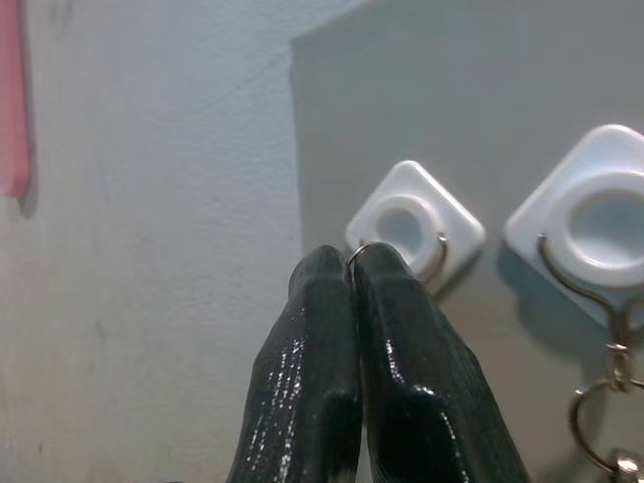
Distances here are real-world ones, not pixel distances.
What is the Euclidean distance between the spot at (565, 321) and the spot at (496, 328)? 1.8 cm
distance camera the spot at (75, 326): 37.4 cm
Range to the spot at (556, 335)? 10.8 cm
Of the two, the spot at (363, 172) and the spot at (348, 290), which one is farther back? the spot at (363, 172)
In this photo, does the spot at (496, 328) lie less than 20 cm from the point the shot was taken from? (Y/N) Y
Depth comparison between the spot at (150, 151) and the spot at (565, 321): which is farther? the spot at (150, 151)
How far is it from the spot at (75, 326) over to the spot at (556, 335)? 39.7 cm
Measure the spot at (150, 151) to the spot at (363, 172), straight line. 17.5 cm
